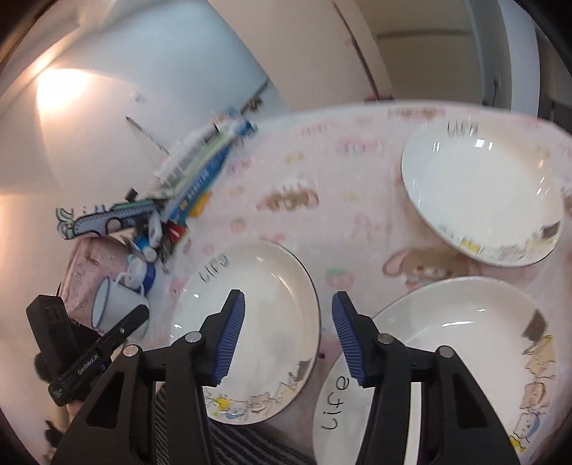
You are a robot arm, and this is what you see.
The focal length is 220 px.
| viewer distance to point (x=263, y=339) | 218 millimetres |
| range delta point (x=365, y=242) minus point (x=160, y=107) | -1570 millimetres |
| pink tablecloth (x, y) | (x=321, y=172) |
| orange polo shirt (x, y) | not found |
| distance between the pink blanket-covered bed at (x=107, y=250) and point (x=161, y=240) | not visible |
